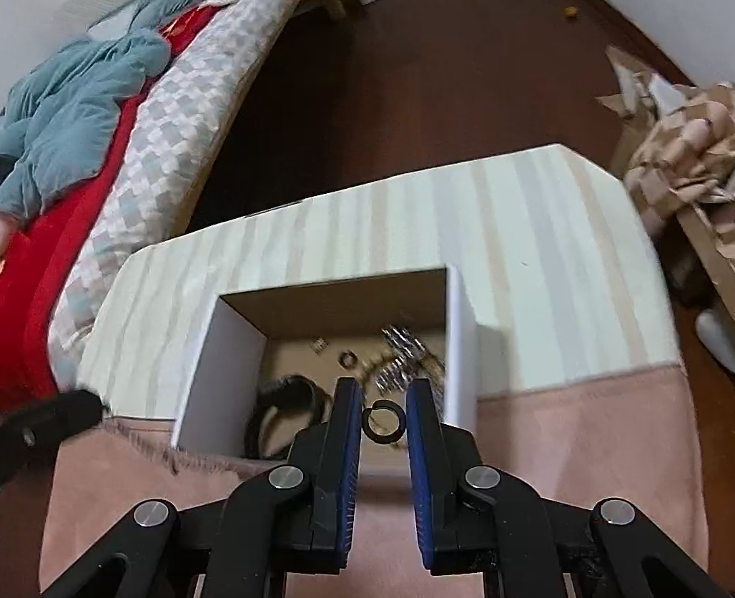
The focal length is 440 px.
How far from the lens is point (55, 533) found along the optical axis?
1.105 ft

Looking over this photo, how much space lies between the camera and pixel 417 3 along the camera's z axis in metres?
1.733

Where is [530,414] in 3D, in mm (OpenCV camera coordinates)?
(101, 73, 257)

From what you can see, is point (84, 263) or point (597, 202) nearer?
point (597, 202)

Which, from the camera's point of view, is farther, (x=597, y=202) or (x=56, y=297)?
(x=56, y=297)

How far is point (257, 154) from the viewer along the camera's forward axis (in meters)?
1.416

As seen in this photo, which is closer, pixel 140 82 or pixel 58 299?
pixel 58 299

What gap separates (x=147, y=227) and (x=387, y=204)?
0.396 metres

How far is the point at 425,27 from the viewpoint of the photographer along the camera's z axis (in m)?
1.546

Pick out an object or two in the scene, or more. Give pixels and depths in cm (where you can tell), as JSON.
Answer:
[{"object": "pink cloth", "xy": [563, 437], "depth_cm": 24.1}, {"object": "open white cardboard box", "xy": [224, 358], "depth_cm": 31.2}, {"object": "small dark ring", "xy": [383, 420]}, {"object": "black watch", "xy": [285, 398], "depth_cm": 30.9}]

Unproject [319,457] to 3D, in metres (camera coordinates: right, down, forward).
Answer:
(-0.010, 0.033, 0.087)

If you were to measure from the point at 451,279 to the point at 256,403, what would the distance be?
0.165 metres

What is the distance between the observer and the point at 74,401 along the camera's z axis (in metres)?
0.147

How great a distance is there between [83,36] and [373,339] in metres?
2.617

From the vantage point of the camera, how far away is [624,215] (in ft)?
0.963

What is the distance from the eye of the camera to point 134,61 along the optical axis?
777mm

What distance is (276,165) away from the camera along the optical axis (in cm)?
134.2

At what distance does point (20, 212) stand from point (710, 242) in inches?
47.79
